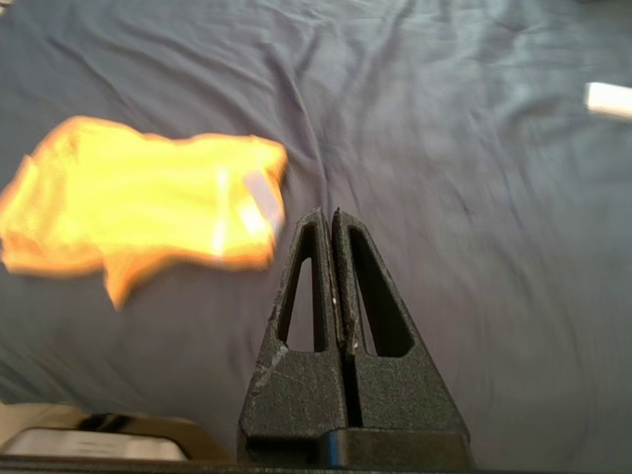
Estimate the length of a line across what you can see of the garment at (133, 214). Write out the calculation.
True size ≈ 19.9 cm
Edges: (124, 303), (143, 133)
Size in the image = √((143 - 124)² + (303 - 133)²) = 171 px
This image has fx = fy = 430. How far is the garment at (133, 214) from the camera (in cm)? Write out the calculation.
Distance = focal length · true size / size in the image = 430 · 19.9 / 171 = 50.0 cm
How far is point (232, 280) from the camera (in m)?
0.437
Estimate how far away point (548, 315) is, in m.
0.398
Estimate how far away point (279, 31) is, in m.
0.719
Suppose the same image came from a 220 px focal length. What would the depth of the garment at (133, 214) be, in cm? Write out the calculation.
Distance = focal length · true size / size in the image = 220 · 19.9 / 171 = 25.6 cm
